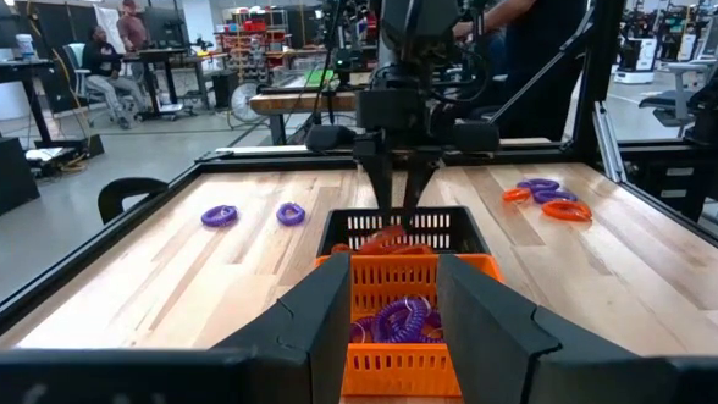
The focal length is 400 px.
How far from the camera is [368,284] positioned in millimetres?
360

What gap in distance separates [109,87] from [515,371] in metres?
4.980

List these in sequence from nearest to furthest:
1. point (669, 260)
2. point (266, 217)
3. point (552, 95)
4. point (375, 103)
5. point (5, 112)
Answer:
point (375, 103), point (669, 260), point (266, 217), point (552, 95), point (5, 112)

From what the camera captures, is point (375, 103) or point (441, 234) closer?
point (375, 103)

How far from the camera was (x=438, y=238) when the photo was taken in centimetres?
45.8

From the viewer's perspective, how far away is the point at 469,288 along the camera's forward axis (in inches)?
3.31

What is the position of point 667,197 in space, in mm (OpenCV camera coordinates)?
(595, -9, 744)

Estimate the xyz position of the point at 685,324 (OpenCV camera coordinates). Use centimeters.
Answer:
(27.9, 10.4, 32.8)

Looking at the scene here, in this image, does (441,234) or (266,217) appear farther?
(266,217)

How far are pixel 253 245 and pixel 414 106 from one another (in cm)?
28.2

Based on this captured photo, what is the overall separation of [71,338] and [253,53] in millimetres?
3782

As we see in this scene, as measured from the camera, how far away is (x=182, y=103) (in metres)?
4.537

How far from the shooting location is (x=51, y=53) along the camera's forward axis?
3889 millimetres

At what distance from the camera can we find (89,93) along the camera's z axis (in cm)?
413.2

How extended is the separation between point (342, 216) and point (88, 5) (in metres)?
4.904

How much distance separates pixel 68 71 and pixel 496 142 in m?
4.935

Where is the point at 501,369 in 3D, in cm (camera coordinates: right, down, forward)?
(2.5, 3.0, 6.9)

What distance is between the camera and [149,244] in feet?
1.729

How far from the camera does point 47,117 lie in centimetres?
388.9

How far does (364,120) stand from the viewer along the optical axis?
13.83 inches

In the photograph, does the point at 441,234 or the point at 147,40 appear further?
the point at 147,40

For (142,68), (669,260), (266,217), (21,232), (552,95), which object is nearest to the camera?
(669,260)

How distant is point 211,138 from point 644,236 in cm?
382.5
